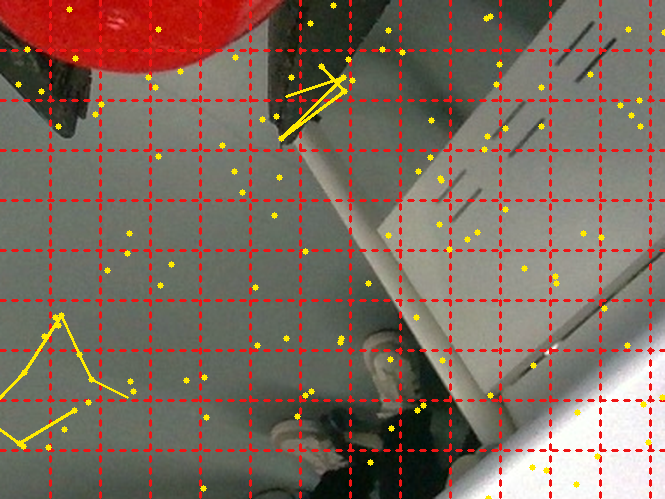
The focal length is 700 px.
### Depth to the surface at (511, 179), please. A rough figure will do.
77 cm

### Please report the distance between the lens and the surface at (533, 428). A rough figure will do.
51 cm

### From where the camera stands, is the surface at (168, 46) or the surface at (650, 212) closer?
The surface at (168, 46)

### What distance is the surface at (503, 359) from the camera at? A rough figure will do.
72 cm

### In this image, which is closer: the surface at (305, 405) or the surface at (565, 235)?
The surface at (565, 235)

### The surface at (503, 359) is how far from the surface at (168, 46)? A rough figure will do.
69 cm

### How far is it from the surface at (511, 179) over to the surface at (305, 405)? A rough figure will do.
99 cm

